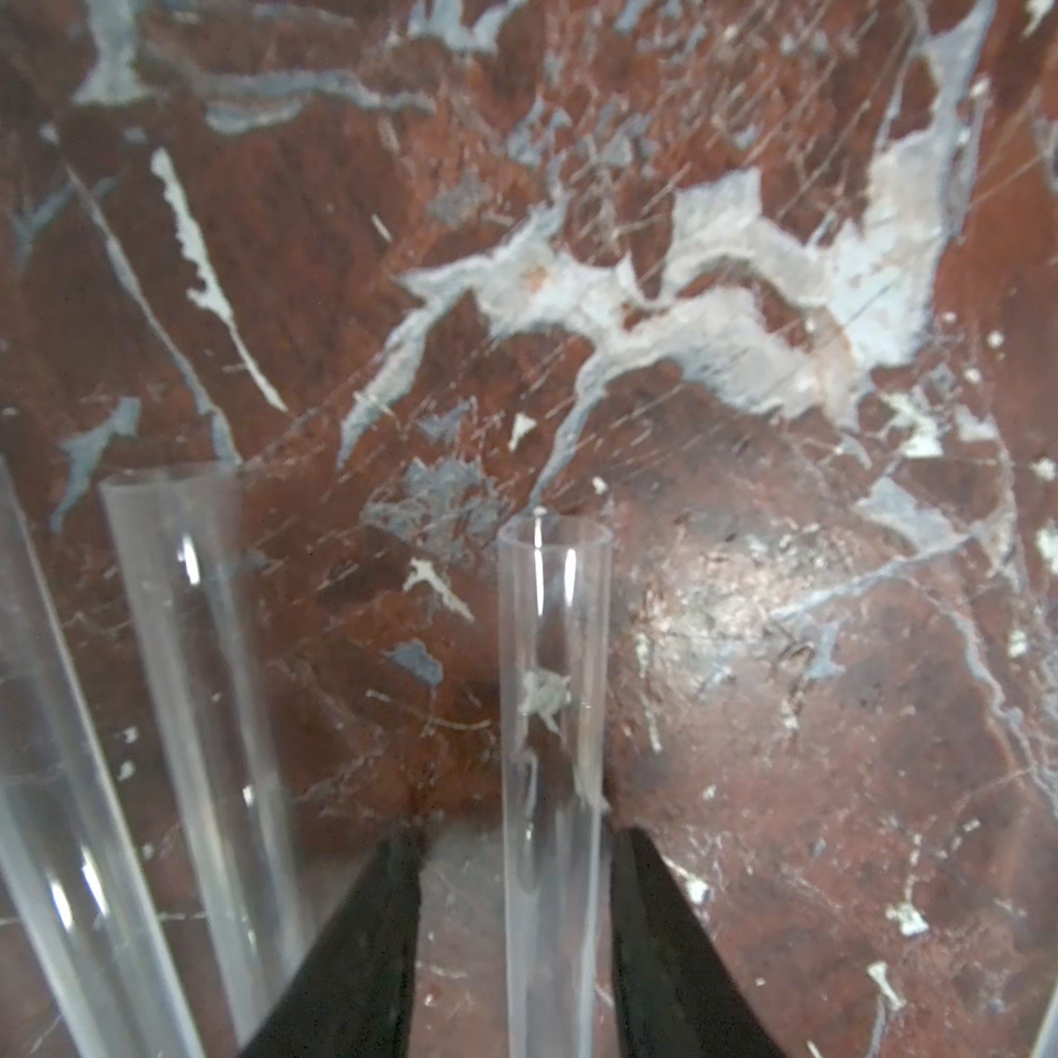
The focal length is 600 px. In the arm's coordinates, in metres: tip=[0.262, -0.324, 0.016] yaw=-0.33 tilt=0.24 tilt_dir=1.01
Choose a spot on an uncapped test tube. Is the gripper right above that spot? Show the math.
Uncapped test tube: at (553, 733)
Going straight down, the gripper lands at: (512, 840)
Offset right in the image ~ 0.007 m
Offset up in the image ~ 0.018 m
Image right, in the arm's axes = (cos(yaw), sin(yaw)) = (cos(-0.33), sin(-0.33)) = (0.946, -0.324)
Image up, in the arm's axes = (-sin(yaw), cos(yaw)) = (0.324, 0.946)
Move = offset right * image right + offset up * image up = 0.007 * (0.946, -0.324) + 0.018 * (0.324, 0.946) = (0.012, 0.015) m
Goal = tip + move = (0.262, -0.324) + (0.012, 0.015) = (0.274, -0.309) m
Distance to move = sqrt(0.012**2 + 0.015**2) = 0.019 m
Lined up (within 0.02 m)? 0.019 < 0.02, so yes
